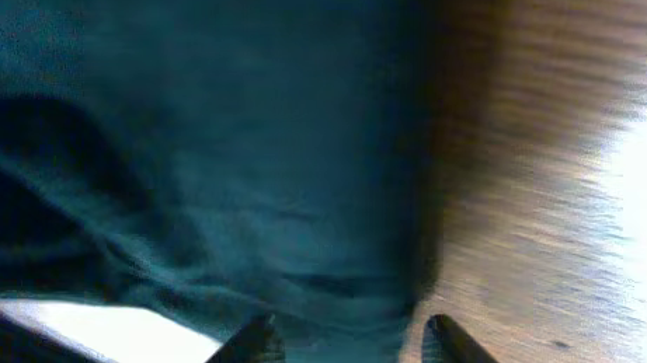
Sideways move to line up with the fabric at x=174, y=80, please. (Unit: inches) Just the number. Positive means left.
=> 1.2
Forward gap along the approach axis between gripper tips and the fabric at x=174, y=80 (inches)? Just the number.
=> 0.3
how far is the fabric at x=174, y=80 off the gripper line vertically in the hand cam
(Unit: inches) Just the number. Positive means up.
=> 2.1
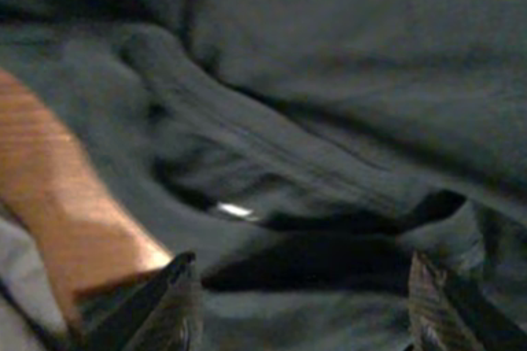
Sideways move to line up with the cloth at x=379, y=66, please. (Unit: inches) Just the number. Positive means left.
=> -1.1
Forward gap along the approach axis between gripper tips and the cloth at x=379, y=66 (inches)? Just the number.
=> 3.9
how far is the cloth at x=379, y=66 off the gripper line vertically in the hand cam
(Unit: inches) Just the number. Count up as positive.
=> 0.5
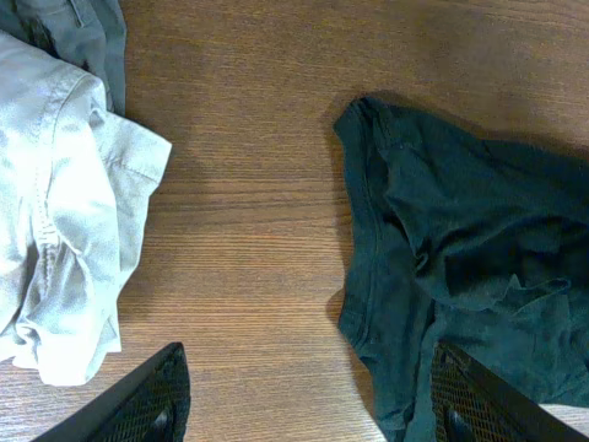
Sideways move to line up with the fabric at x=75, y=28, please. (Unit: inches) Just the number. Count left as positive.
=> 5.0
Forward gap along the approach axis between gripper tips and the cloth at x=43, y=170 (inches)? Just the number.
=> 4.4
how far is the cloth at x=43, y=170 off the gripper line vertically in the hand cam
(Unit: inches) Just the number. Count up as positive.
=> 0.4
